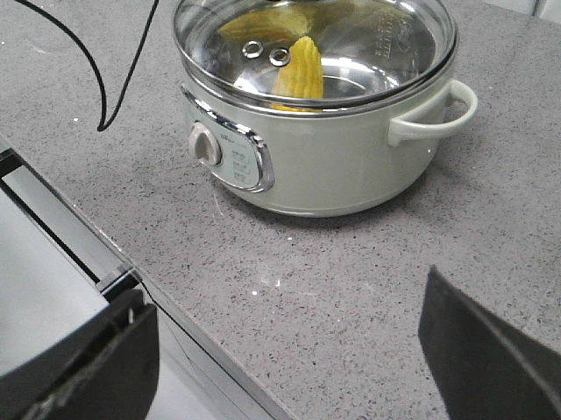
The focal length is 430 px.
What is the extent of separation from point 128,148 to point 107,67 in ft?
0.626

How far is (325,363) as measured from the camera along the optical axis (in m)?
0.326

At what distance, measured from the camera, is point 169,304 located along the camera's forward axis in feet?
1.252

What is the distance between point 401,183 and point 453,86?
0.293 feet

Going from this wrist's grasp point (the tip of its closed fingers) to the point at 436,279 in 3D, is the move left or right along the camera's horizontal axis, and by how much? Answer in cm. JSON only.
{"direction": "right", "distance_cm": 3.7}

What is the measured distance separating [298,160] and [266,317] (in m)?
0.131

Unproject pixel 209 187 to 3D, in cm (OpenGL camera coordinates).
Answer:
(-7.3, 1.3, -45.6)

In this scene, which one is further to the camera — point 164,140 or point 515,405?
point 164,140

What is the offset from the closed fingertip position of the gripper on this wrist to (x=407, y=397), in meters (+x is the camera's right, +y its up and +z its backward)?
(0.088, -0.107, -0.190)

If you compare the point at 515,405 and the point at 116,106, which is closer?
the point at 515,405

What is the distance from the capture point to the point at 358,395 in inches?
12.19

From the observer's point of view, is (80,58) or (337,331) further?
(80,58)

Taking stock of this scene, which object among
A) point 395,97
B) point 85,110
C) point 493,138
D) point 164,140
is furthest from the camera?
point 85,110

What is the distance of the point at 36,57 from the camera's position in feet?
2.164

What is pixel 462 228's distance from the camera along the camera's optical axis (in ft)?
1.306

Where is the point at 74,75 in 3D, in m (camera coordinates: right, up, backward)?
(-0.289, 0.177, -0.619)

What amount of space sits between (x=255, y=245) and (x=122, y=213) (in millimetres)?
145

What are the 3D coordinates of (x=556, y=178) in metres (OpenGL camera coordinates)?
(0.275, 0.022, -0.431)

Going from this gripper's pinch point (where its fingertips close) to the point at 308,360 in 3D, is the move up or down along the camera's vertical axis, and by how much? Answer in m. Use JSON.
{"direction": "down", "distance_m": 0.090}

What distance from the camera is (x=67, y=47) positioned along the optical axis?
67.1 centimetres

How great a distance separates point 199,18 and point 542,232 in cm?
37.0

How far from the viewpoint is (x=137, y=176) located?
47.4cm

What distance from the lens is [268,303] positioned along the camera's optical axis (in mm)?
362

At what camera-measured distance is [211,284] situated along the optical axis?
0.378m

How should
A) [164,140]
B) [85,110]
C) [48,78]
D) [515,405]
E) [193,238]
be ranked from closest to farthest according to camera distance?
[515,405] < [193,238] < [164,140] < [85,110] < [48,78]

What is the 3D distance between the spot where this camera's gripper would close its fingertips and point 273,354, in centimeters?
23.4

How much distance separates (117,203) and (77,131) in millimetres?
144
